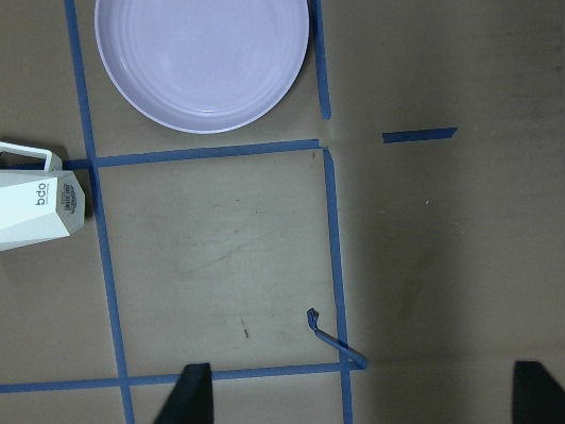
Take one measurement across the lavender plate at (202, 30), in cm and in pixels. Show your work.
Real size ≈ 19.7 cm
Edge pixels: (96, 34), (308, 34)
Apparent size = 308 - 96 = 212 px
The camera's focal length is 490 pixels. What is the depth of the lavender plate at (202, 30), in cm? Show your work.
Depth = focal length · real size / apparent size = 490 · 19.7 / 212 = 45.5 cm
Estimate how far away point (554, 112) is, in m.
0.482
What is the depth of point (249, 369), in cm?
52.6
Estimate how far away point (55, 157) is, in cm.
48.2
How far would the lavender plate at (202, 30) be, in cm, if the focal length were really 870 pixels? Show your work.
Depth = focal length · real size / apparent size = 870 · 19.7 / 212 = 80.8 cm
